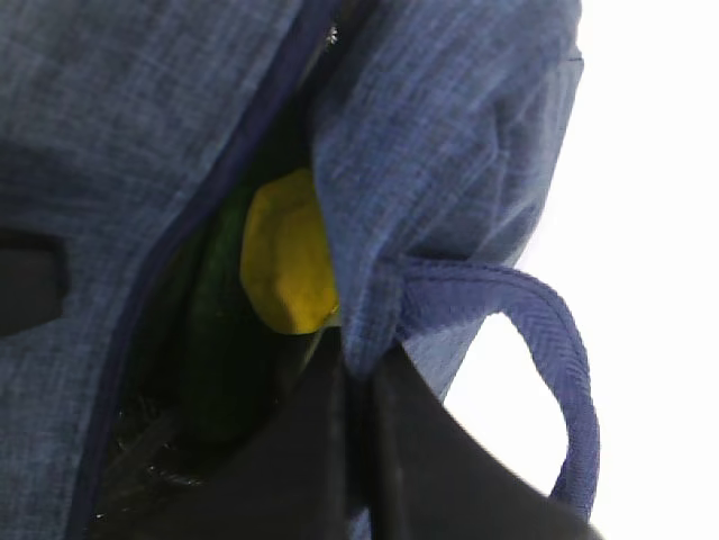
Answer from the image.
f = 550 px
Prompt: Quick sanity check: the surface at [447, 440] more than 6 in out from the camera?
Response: No.

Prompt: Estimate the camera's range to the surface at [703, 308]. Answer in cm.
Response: I'd say 29.8 cm.

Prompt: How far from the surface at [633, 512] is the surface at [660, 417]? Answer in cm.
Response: Somewhere around 5.7 cm.

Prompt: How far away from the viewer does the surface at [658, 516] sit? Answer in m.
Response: Somewhere near 0.310 m.

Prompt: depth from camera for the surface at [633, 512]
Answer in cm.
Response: It's about 31.4 cm away.

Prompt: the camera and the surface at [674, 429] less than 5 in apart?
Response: No.

